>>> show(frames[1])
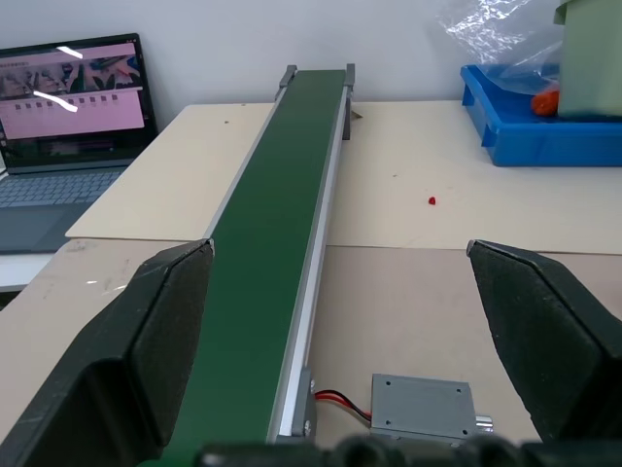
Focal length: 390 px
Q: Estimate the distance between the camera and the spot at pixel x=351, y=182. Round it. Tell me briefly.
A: About 19in.
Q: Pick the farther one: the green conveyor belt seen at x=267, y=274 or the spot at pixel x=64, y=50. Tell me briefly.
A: The spot at pixel x=64, y=50 is further.
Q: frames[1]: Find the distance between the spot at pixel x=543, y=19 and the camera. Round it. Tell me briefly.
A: The depth is 21in.
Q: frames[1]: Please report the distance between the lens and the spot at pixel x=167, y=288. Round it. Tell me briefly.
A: The depth is 3in.
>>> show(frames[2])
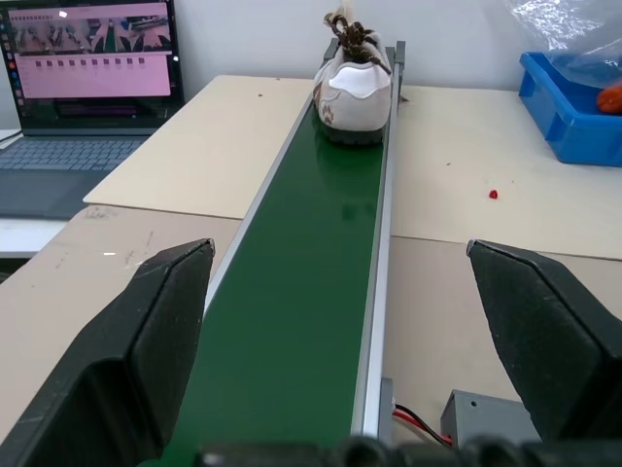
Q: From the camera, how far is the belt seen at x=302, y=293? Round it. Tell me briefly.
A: I'd estimate 8in.
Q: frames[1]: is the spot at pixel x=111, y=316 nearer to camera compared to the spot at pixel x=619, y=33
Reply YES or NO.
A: YES.
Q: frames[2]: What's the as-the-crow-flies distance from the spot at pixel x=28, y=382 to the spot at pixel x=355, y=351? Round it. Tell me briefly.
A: Approximately 8in.
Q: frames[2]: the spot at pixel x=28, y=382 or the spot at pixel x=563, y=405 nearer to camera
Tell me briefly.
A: The spot at pixel x=563, y=405.
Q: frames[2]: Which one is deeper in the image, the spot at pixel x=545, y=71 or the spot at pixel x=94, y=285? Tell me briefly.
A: The farther one is the spot at pixel x=545, y=71.
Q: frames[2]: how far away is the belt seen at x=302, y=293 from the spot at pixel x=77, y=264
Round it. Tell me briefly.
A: The distance is about 9in.
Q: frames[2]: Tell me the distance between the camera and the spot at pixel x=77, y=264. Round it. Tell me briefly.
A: It's 13in away.
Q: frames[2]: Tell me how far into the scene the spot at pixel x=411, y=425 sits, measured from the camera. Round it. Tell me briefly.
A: Approximately 8in.
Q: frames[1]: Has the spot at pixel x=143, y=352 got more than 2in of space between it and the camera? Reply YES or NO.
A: YES.
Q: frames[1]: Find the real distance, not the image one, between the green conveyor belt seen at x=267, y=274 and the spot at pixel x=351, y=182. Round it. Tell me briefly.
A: About 10in, straight-line.
